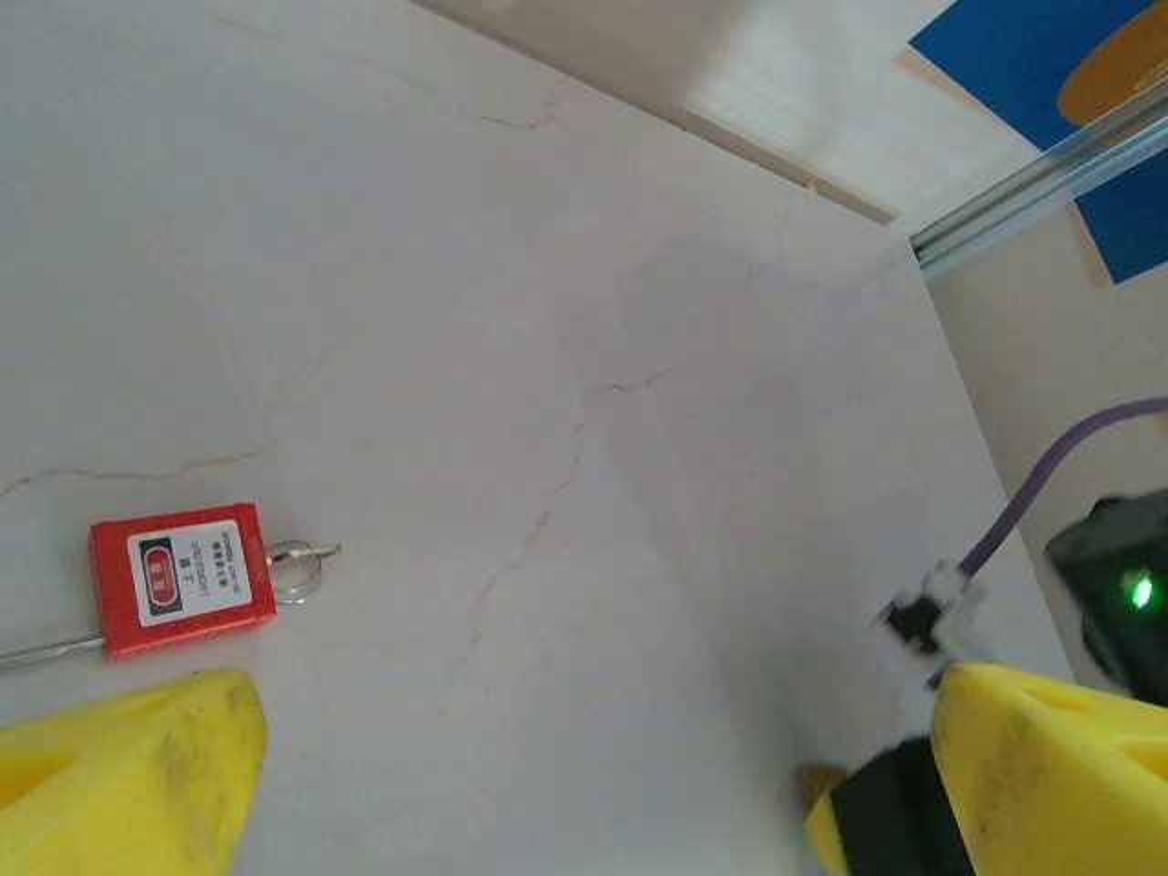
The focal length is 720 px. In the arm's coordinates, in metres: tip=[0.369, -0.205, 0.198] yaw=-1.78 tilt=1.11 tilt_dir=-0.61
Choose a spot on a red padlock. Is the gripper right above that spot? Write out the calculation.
Red padlock: at (185, 581)
Where the gripper would land: (238, 785)
Gap right in the image ≈ -0.033 m
Gap up in the image ≈ 0.052 m
Image right, in the arm's axes = (cos(yaw), sin(yaw)) = (cos(-1.78), sin(-1.78)) = (-0.208, -0.978)
Image up, in the arm's axes = (-sin(yaw), cos(yaw)) = (0.978, -0.208)
Move = gap right · image right + gap up · image up = -0.033 · (-0.208, -0.978) + 0.052 · (0.978, -0.208) = (0.058, 0.021) m
Target = tip + move = (0.369, -0.205) + (0.058, 0.021) = (0.427, -0.184) m
Distance to move = √(0.058² + 0.021²) = 0.062 m
Lined up (within 0.02 m)? 0.062 ≥ 0.02, so no
